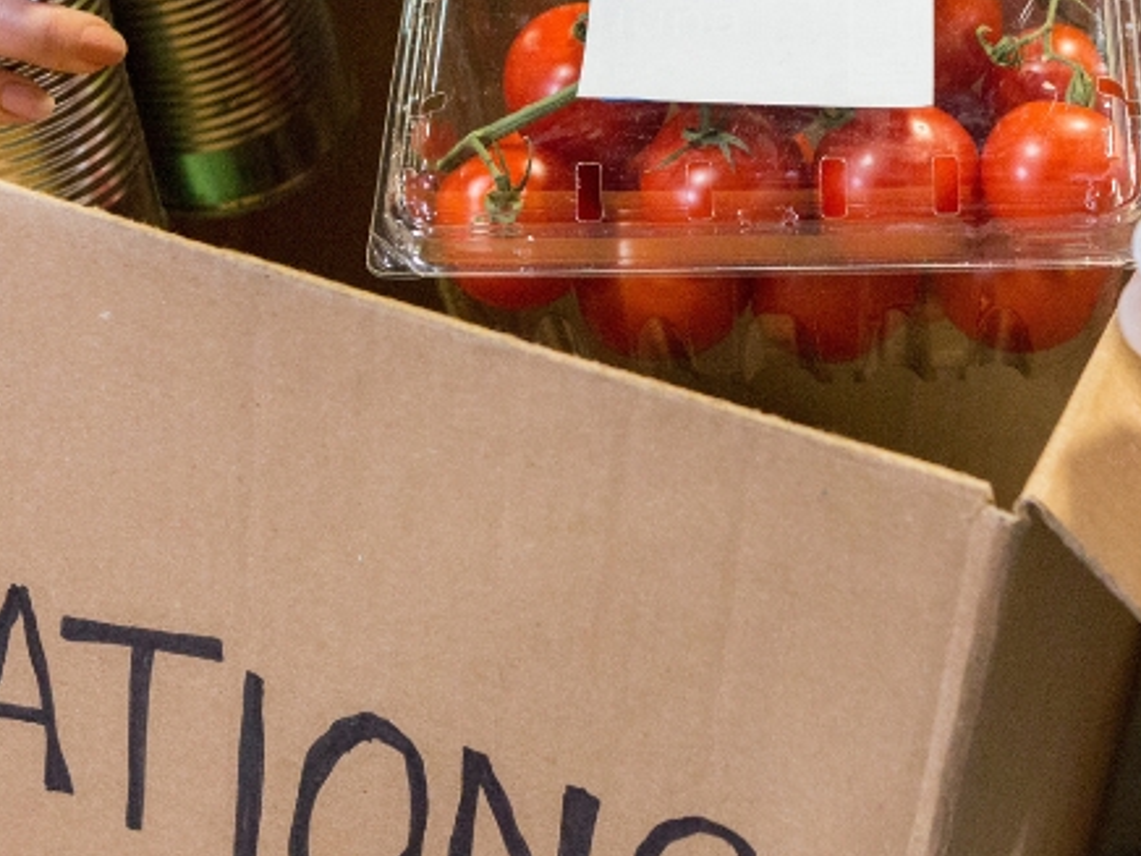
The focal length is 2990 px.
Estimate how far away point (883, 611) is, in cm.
57.0
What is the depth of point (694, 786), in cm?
60.1
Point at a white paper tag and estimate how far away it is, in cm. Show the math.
Location: (760, 27)
Edges: (587, 24), (932, 35)
Span in pixels = √((932 − 587)² + (35 − 24)²) = 345 px
Real span ≈ 7.6 cm
Distance from the camera = focal length × real span ÷ span in pixels = 2990 × 7.6 ÷ 345 = 65.9 cm
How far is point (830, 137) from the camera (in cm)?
64.4
